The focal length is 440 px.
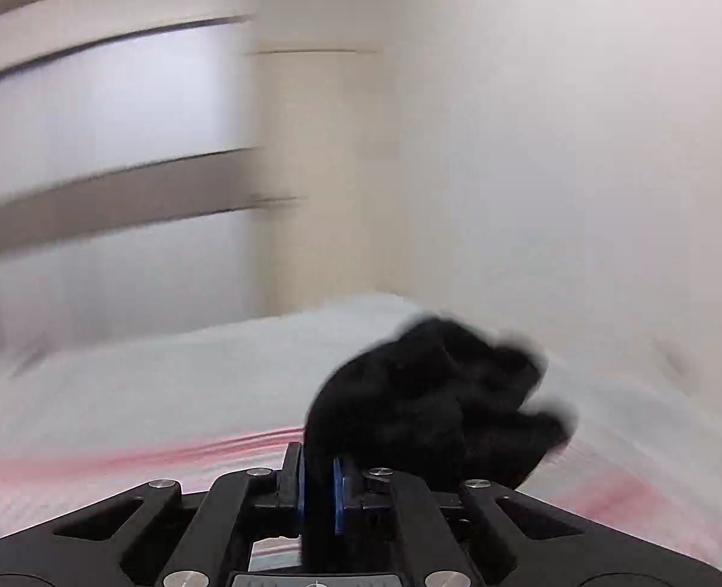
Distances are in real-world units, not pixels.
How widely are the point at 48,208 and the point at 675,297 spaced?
97.82 inches

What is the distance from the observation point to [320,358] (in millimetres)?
759

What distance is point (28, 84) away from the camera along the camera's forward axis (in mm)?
1677

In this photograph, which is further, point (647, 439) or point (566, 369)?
point (566, 369)

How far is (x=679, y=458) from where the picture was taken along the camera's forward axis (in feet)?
1.06

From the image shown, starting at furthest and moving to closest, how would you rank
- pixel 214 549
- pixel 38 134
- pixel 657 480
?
1. pixel 38 134
2. pixel 657 480
3. pixel 214 549

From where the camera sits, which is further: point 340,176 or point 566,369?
point 340,176

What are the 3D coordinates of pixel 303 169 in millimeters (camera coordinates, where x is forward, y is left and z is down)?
(2315, 294, -666)

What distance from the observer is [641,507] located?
278mm

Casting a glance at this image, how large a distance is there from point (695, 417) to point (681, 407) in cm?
2.7

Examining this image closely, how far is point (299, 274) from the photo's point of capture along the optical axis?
2335 millimetres

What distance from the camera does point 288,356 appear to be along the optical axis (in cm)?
79.4

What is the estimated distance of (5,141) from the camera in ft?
5.48

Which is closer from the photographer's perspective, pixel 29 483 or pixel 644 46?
pixel 29 483

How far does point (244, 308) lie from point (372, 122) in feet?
4.08

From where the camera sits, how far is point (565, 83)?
3.799ft

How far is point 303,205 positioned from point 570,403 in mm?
2004

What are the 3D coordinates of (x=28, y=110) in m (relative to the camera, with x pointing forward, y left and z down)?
(1.692, 1.659, -1.017)

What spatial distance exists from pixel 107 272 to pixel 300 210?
1031 mm

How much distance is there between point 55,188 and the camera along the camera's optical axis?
1772 mm

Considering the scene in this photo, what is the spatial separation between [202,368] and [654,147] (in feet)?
3.82

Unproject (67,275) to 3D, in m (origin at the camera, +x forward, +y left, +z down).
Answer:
(1.818, 1.399, -0.126)

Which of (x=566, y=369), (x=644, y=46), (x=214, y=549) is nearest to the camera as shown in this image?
(x=214, y=549)
